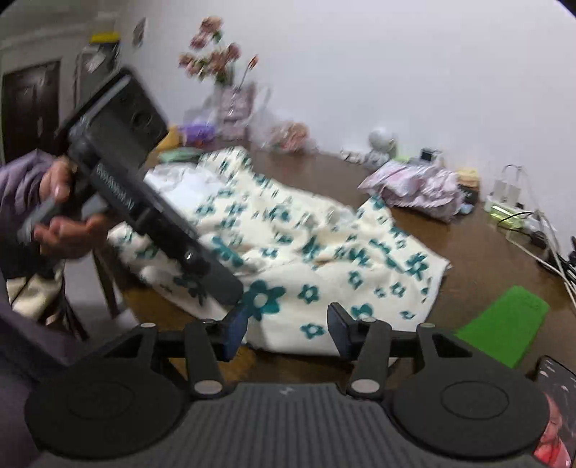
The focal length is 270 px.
1. Of the surface at [127, 350] and the surface at [468, 240], which one is farther from the camera?
the surface at [468, 240]
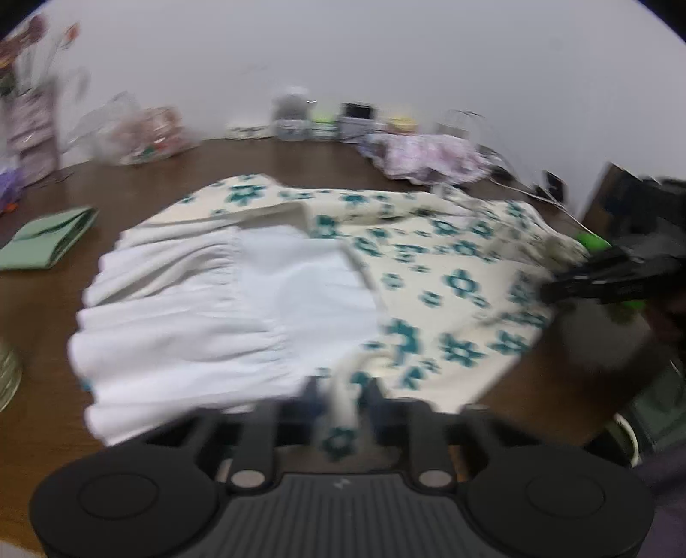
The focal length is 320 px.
2. Of the surface at [392, 435] and the surface at [261, 472], which one is farther from the camera?
the surface at [392, 435]
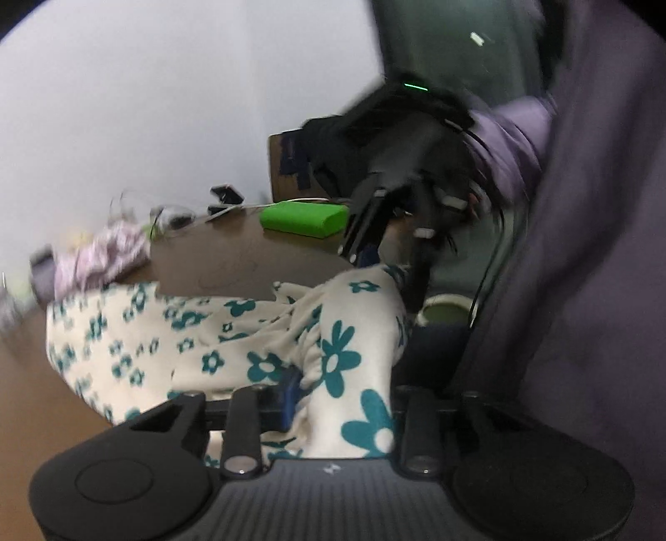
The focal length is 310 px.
3. Of the surface at [73, 265] and the surface at [193, 403], which one is farther from the camera?
the surface at [73, 265]
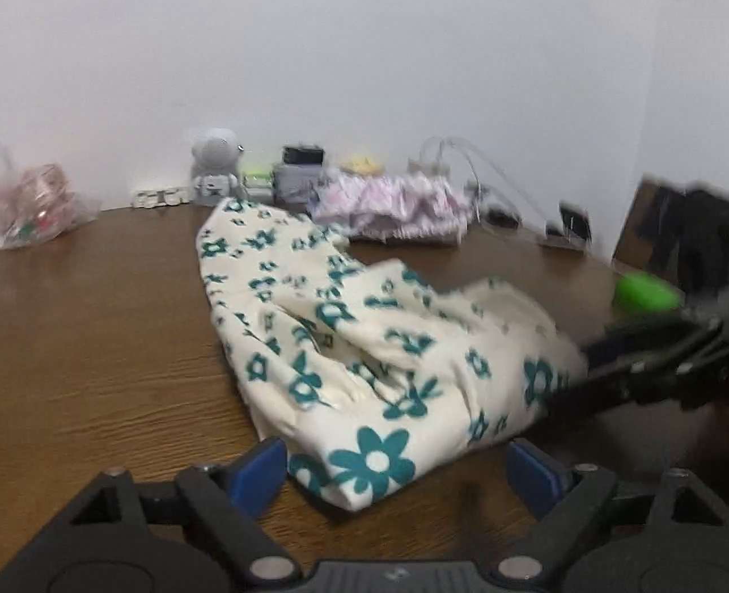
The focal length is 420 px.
4. Of the surface at [122, 362] and the surface at [380, 34], which one is farther from the camera?
the surface at [380, 34]
